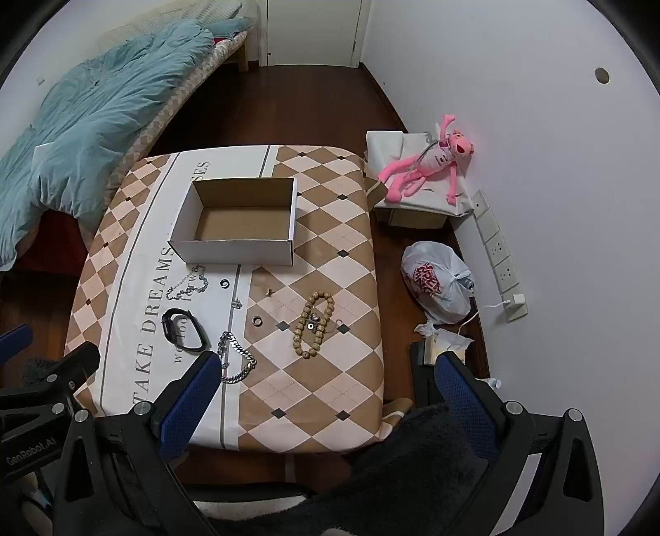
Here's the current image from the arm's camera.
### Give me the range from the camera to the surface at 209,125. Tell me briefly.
The surface at 209,125 sits 1212 millimetres from the camera.

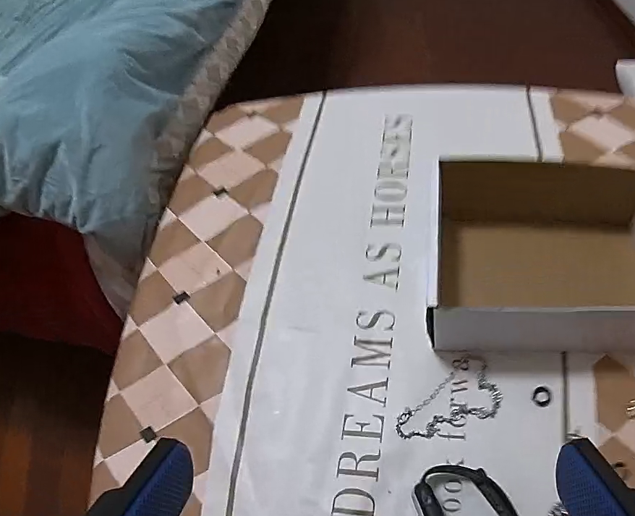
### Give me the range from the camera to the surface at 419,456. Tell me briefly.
The surface at 419,456 sits 263 millimetres from the camera.

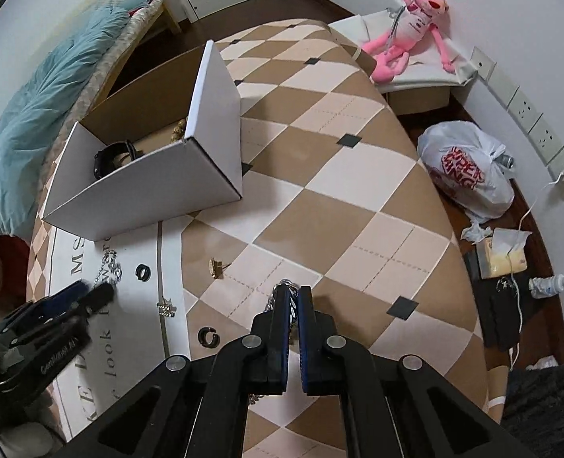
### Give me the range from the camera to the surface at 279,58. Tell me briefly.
The surface at 279,58 sits 229 millimetres from the camera.

